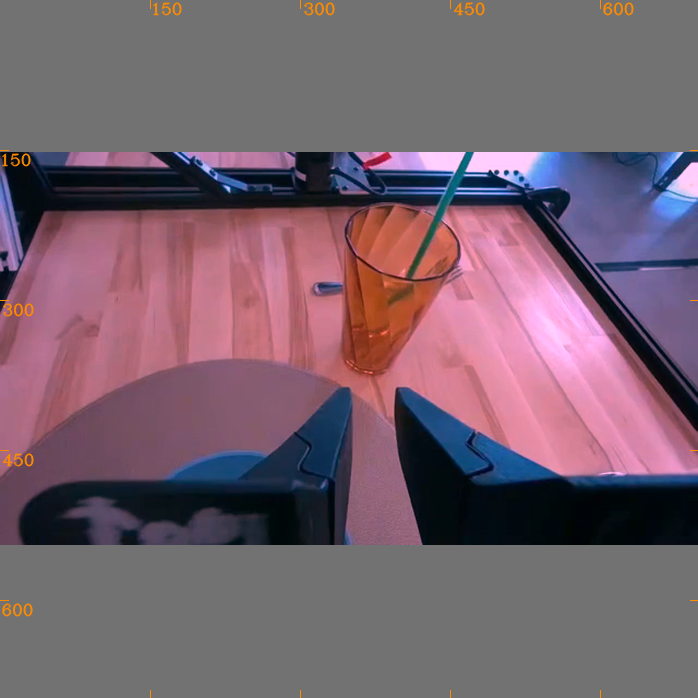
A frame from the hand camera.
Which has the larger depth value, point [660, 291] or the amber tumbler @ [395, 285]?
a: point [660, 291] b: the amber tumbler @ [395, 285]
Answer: a
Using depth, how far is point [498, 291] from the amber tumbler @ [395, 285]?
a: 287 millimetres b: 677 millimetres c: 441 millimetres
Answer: a
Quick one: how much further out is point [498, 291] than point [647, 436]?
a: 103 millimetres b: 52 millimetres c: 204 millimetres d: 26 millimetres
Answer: a
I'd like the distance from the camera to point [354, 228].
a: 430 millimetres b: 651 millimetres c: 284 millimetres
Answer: c
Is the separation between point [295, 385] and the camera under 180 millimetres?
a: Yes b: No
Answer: b
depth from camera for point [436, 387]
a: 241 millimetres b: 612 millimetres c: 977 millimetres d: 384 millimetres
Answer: d
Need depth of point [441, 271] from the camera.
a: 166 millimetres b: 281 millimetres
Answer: b
